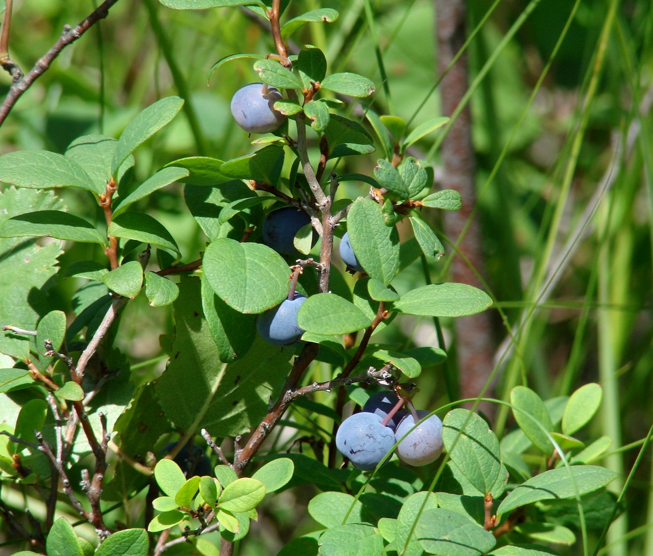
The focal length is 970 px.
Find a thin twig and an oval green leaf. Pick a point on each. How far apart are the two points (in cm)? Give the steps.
Thin twig: pixel (99, 336), depth ≈ 16.5 cm
Oval green leaf: pixel (557, 486), depth ≈ 15.3 cm
Offset in the image plane ≈ 7.9 cm
Depth offset = 16.5 - 15.3 = 1.2 cm
Distance = sqrt(offset in the image plane^2 + depth offset^2) = sqrt(7.9^2 + 1.2^2) = 8.0 cm
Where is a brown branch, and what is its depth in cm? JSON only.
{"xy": [277, 408], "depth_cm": 16.5}
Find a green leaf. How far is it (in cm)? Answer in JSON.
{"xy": [214, 380], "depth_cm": 18.1}
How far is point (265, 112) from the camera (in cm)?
15.9
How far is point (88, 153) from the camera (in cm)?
17.3
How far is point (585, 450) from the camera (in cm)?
18.3
